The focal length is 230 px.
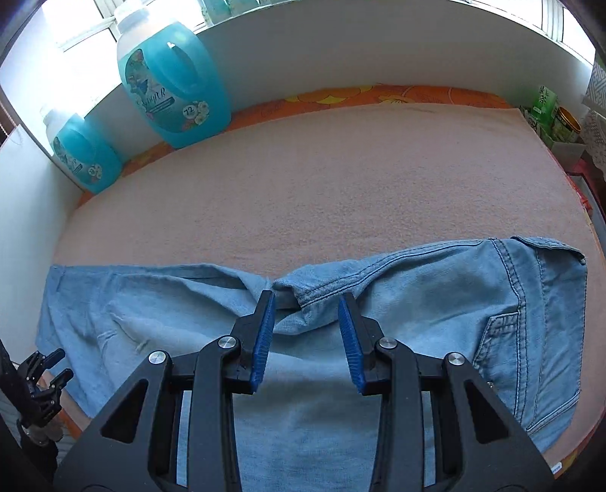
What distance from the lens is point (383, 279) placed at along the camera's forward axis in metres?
0.147

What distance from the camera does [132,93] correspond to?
24.2 centimetres

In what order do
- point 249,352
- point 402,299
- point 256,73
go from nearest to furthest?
point 249,352
point 402,299
point 256,73

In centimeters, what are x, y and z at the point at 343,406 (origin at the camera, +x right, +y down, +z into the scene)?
(2.4, 9.7, 11.6)

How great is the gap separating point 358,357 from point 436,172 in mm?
218

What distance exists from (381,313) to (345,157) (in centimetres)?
18.0

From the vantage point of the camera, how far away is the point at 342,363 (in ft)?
0.425

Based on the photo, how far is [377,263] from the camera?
0.151 metres

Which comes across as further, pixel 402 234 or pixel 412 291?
pixel 402 234

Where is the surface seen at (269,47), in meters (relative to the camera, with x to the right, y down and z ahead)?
(-0.053, -0.310, 0.265)

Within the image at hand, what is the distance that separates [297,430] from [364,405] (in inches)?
1.79

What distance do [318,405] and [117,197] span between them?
49.6cm

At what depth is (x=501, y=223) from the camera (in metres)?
0.163

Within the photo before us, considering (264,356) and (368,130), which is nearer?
(264,356)

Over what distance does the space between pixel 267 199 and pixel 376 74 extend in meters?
0.296

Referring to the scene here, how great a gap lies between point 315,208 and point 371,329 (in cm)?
15.1

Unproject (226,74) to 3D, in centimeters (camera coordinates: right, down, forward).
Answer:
(-13.1, -28.9, 30.2)

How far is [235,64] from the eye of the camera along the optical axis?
0.287 metres

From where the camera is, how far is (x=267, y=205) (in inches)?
9.25

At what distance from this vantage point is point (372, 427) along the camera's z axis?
0.104 metres

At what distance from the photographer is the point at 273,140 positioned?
29.2 cm

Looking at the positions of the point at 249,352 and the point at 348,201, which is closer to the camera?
the point at 249,352

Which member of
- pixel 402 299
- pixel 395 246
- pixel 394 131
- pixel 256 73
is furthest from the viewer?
pixel 256 73
